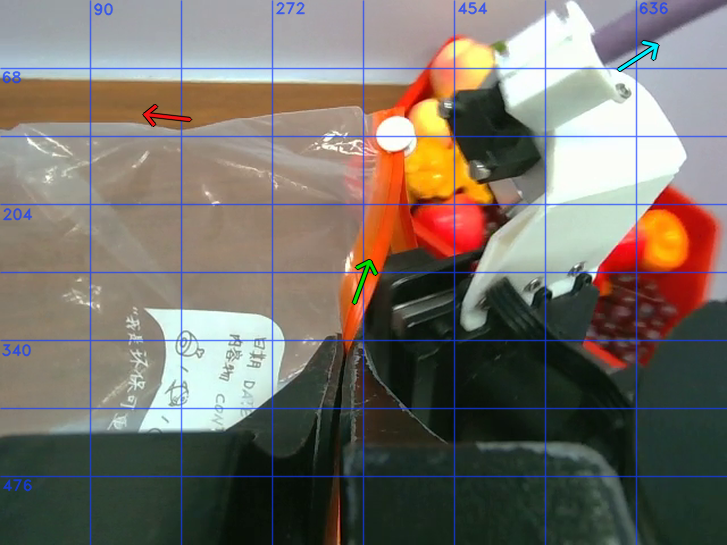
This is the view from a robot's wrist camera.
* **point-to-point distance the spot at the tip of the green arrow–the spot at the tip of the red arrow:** 18.5 inches
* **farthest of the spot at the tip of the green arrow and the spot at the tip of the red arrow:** the spot at the tip of the red arrow
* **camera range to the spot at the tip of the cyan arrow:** 27.0 inches
